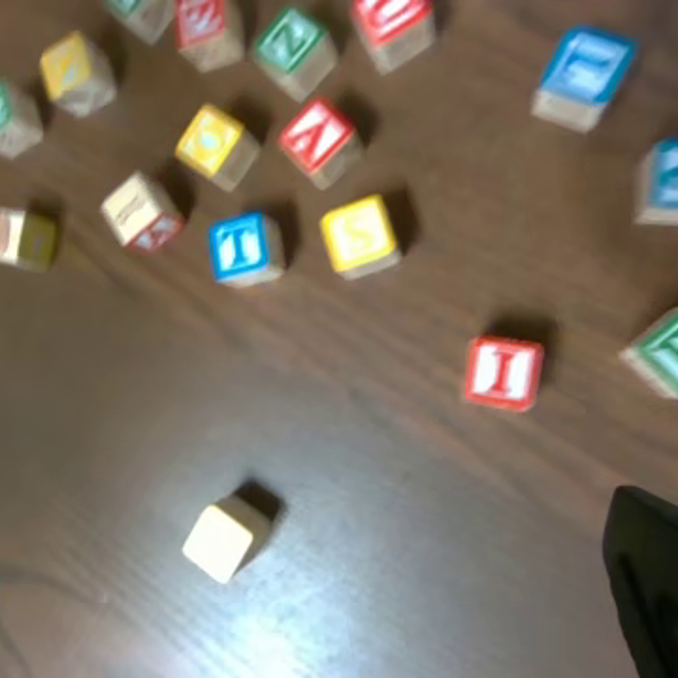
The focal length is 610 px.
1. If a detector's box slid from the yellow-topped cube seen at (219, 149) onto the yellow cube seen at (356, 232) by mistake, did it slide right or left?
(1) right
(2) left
1
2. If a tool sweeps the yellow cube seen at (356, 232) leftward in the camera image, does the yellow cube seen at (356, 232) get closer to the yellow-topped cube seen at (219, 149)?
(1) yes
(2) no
1
